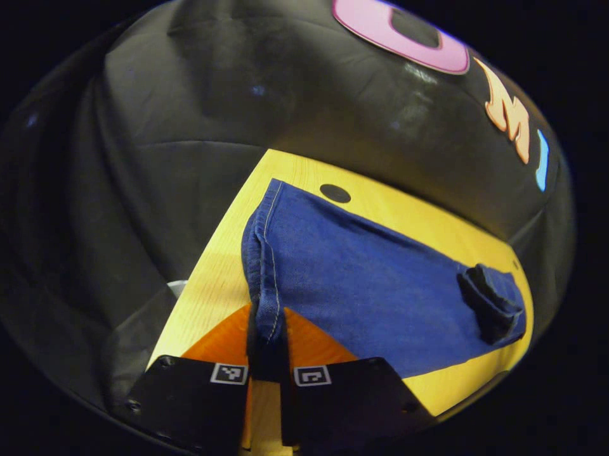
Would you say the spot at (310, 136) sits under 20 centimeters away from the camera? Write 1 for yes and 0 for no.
0
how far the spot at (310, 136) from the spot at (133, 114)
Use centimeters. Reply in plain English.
distance from the spot at (310, 136) to the spot at (133, 114) is roughly 36.5 centimeters
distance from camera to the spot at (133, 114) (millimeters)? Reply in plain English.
Seen from the camera, the spot at (133, 114) lies at a depth of 228 millimeters.
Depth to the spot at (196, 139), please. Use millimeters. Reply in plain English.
The spot at (196, 139) lies at roughly 319 millimeters from the camera.
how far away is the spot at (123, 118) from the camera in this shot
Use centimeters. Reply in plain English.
The depth of the spot at (123, 118) is 22.1 centimeters.
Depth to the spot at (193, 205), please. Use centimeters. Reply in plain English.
The distance from the camera to the spot at (193, 205) is 41.6 centimeters.
